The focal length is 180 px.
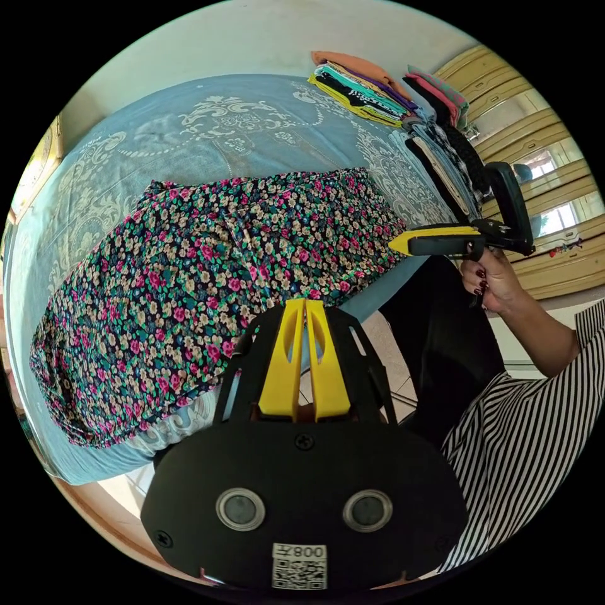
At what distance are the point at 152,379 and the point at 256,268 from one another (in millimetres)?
190

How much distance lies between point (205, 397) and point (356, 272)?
0.869 feet

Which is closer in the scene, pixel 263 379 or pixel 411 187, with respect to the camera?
pixel 263 379

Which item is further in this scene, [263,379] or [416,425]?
[416,425]

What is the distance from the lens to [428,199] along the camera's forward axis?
0.41 meters

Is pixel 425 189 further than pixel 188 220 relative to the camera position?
Yes

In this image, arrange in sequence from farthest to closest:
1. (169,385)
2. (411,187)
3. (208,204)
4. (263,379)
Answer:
(411,187)
(208,204)
(169,385)
(263,379)

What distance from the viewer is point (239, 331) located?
203 millimetres

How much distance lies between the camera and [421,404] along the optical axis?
290 millimetres

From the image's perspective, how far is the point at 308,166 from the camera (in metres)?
0.28

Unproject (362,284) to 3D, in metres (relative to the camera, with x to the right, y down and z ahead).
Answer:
(0.086, -0.039, 0.260)

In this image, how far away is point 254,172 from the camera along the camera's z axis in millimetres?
240

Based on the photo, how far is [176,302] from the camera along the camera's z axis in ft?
0.59

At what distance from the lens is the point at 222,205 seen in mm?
210

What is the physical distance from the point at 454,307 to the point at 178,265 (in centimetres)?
49.6

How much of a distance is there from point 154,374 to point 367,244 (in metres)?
0.35

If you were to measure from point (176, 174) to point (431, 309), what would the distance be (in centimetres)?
56.5

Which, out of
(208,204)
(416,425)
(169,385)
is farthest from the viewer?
(416,425)

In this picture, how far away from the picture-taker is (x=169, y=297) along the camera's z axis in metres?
0.18

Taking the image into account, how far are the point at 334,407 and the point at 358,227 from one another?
0.28 m

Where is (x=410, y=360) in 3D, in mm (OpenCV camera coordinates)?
(264, 125, 392)

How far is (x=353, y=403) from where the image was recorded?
0.06 metres

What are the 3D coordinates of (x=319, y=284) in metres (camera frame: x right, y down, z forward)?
(0.019, -0.034, 0.235)
